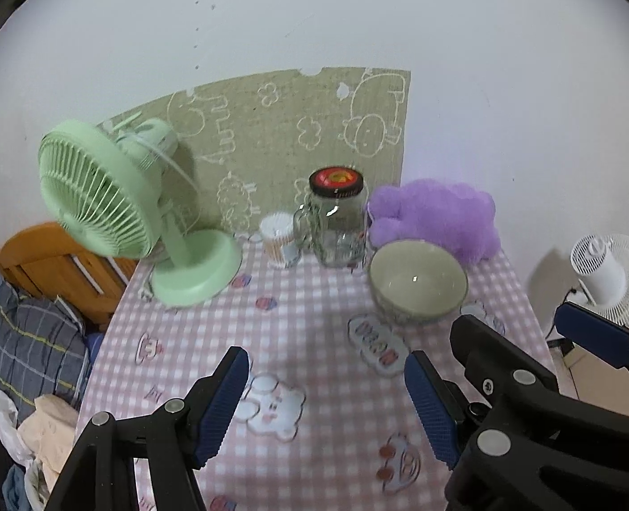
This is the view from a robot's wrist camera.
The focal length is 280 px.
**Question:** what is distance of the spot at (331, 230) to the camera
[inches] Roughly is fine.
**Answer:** It's roughly 15 in from the lens.

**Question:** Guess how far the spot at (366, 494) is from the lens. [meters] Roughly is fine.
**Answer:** Roughly 0.20 m.

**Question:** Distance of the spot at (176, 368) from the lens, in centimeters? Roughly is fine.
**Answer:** Roughly 32 cm.

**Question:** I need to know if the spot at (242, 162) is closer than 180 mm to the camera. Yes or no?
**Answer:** No

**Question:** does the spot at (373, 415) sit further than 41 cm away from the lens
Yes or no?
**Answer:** No

